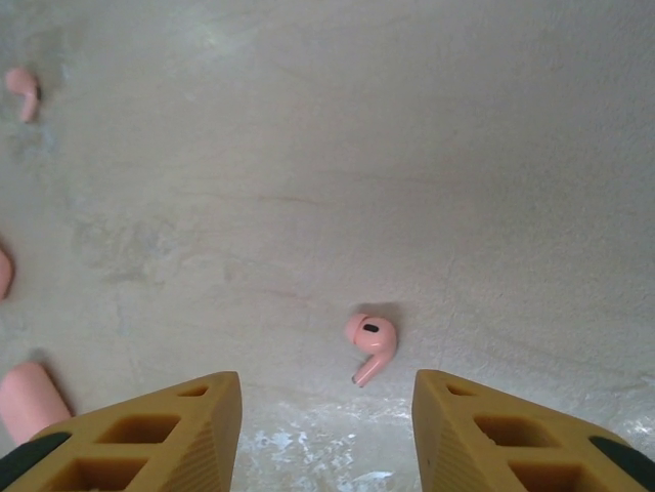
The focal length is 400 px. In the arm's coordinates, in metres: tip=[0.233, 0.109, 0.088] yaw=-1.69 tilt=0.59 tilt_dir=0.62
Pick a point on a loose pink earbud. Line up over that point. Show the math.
Loose pink earbud: at (370, 343)
Spot straight below the gripper: (408, 319)
Gap right in the image ≈ -0.011 m
Gap up in the image ≈ -0.008 m
Image right, in the arm's axes = (cos(yaw), sin(yaw)) = (cos(-1.69), sin(-1.69)) = (-0.119, -0.993)
Image up, in the arm's axes = (-sin(yaw), cos(yaw)) = (0.993, -0.119)
Move = gap right * image right + gap up * image up = -0.011 * (-0.119, -0.993) + (-0.008) * (0.993, -0.119) = (-0.007, 0.012) m
Target = tip + move = (0.233, 0.109) + (-0.007, 0.012) = (0.226, 0.121) m
Distance to move = sqrt((-0.007)^2 + 0.012^2) = 0.014 m
Already lined up (within 0.02 m)? 0.014 < 0.02, so yes
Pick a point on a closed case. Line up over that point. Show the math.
Closed case: at (29, 402)
Spot straight below the gripper: (408, 319)
Gap right in the image ≈ -0.238 m
Gap up in the image ≈ -0.073 m
Image right, in the arm's axes = (cos(yaw), sin(yaw)) = (cos(-1.69), sin(-1.69)) = (-0.119, -0.993)
Image up, in the arm's axes = (-sin(yaw), cos(yaw)) = (0.993, -0.119)
Move = gap right * image right + gap up * image up = -0.238 * (-0.119, -0.993) + (-0.073) * (0.993, -0.119) = (-0.044, 0.245) m
Target = tip + move = (0.233, 0.109) + (-0.044, 0.245) = (0.189, 0.354) m
Distance to move = sqrt((-0.044)^2 + 0.245^2) = 0.249 m
Already lined up (within 0.02 m)? 0.249 >= 0.02, so no
